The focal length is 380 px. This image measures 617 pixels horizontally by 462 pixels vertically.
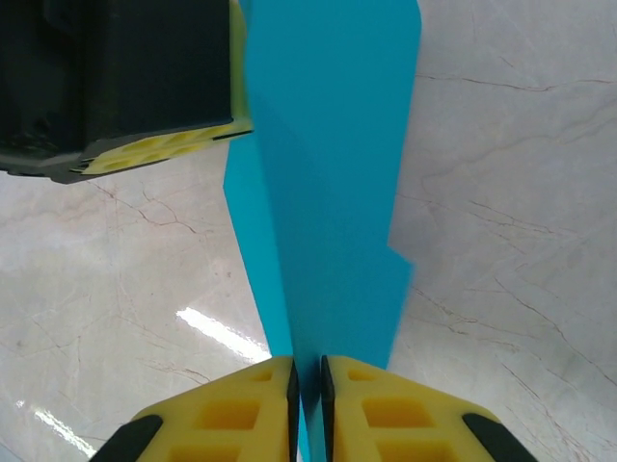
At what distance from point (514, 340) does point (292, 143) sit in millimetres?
117

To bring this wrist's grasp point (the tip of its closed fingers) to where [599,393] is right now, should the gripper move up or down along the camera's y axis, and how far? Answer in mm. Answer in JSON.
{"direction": "down", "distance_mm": 24}

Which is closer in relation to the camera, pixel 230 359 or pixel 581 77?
pixel 581 77

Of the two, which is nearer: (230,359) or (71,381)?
(230,359)

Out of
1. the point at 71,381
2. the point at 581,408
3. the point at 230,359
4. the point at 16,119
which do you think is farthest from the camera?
the point at 71,381

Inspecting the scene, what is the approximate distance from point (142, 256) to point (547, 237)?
7.08 inches

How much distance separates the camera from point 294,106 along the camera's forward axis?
156mm

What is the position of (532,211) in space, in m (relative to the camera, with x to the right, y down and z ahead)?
(0.089, -0.008, 0.146)

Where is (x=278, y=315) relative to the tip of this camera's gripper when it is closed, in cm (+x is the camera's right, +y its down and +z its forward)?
(-1.3, 0.2, 7.7)

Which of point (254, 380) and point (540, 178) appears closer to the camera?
point (254, 380)

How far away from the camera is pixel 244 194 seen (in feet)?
0.573

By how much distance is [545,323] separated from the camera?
0.471 ft

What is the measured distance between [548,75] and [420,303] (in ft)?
0.335

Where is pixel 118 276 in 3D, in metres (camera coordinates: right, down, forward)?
(-0.094, 0.023, 0.191)

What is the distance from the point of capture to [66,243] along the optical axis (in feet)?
0.657

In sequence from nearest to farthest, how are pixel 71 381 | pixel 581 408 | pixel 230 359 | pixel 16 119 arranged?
pixel 16 119 < pixel 581 408 < pixel 230 359 < pixel 71 381

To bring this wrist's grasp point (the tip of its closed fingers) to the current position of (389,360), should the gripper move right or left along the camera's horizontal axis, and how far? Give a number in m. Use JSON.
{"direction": "right", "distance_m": 0.034}

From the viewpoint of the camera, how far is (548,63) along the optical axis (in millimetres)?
146

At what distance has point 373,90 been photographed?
15.8 centimetres

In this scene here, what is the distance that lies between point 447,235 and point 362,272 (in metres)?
0.038

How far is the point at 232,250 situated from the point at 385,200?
0.073m

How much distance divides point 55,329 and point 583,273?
0.248m

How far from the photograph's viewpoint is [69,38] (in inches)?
3.19

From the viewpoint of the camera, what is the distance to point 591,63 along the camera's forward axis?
14.2 centimetres

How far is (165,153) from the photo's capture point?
0.124m

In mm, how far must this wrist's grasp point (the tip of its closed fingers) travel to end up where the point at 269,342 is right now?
81

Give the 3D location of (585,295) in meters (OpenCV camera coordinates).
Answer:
(0.105, 0.023, 0.140)
